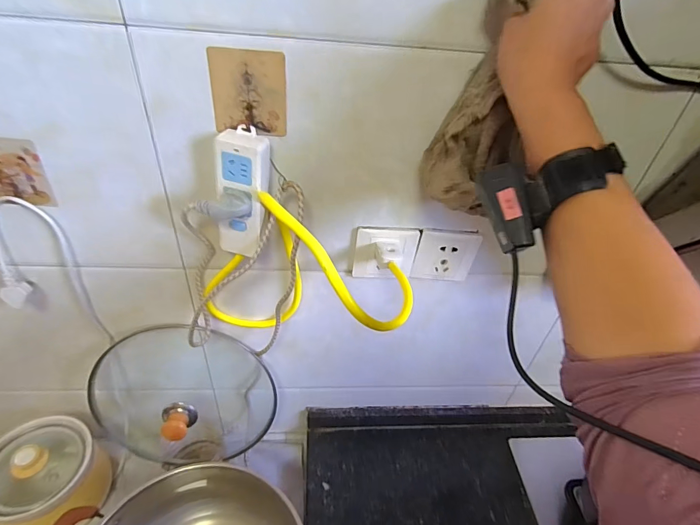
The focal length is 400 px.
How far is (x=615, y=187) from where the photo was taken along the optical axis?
0.282 metres

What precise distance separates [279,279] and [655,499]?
1.537ft

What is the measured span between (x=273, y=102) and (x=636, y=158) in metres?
0.433

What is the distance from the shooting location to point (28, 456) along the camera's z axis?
2.037 feet

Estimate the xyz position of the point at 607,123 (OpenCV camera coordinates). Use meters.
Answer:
(0.287, -0.155, 0.448)

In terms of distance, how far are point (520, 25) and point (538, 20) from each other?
0.013 meters

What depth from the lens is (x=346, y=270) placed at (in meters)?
0.586

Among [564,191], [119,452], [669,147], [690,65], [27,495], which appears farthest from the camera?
[119,452]

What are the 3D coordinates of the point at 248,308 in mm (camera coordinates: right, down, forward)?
(-155, 71, 613)

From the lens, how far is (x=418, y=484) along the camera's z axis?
76.9 centimetres

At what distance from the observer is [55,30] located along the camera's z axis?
377 millimetres

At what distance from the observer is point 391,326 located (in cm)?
40.7

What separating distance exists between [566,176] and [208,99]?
354 mm

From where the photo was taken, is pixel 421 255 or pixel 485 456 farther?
pixel 485 456

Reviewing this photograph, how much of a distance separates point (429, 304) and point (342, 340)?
16.2cm

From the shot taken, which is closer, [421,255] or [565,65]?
[565,65]

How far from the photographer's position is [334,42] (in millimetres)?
397

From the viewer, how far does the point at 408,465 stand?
792mm

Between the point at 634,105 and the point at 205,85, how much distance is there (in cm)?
46.8

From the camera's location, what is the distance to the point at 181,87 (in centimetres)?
41.5

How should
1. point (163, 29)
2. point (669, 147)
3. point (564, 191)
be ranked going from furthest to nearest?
1. point (669, 147)
2. point (163, 29)
3. point (564, 191)

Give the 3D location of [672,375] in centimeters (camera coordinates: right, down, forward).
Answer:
(18.2, 6.4, 22.6)

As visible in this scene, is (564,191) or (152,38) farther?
(152,38)
